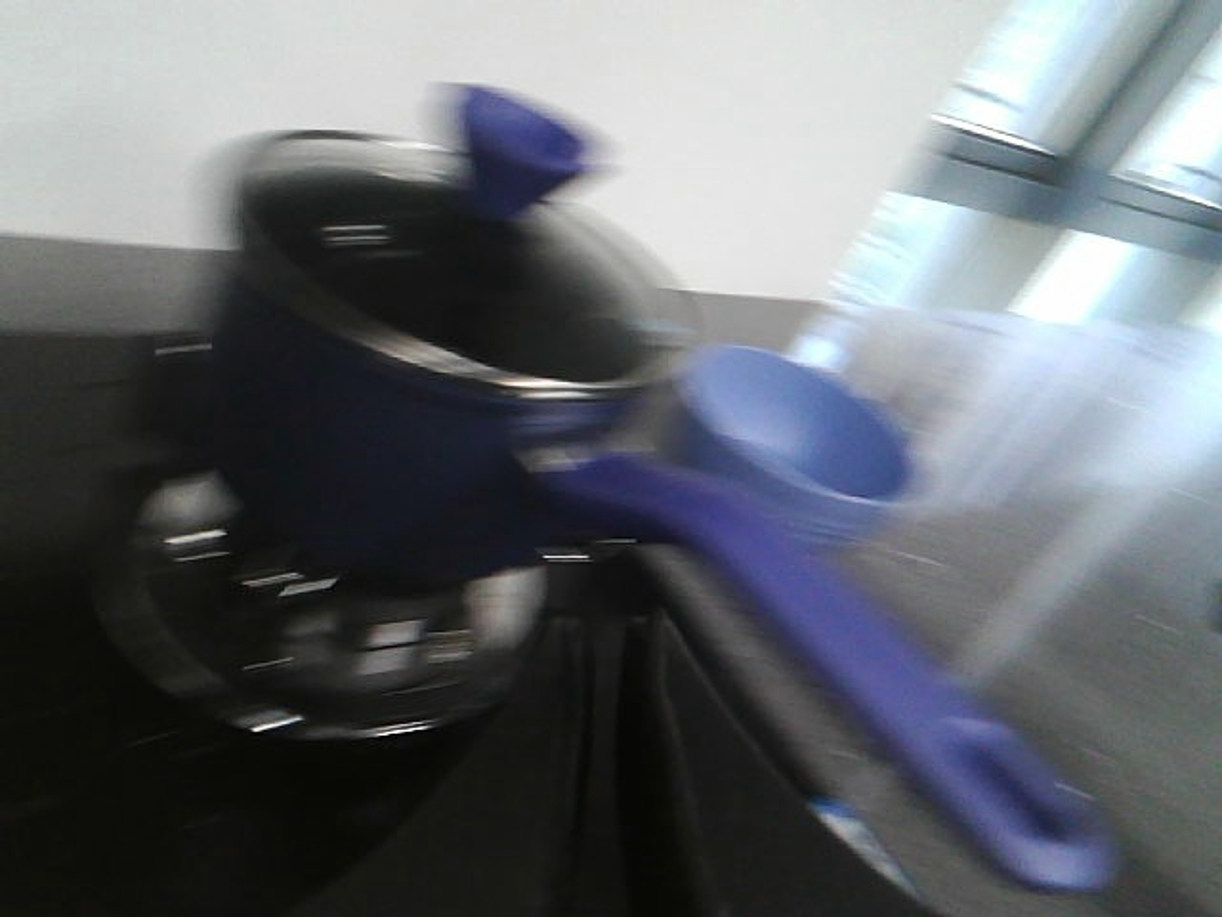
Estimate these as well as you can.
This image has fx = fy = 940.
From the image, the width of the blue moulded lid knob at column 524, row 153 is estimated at 39 millimetres.
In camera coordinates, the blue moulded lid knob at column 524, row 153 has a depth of 298 millimetres.
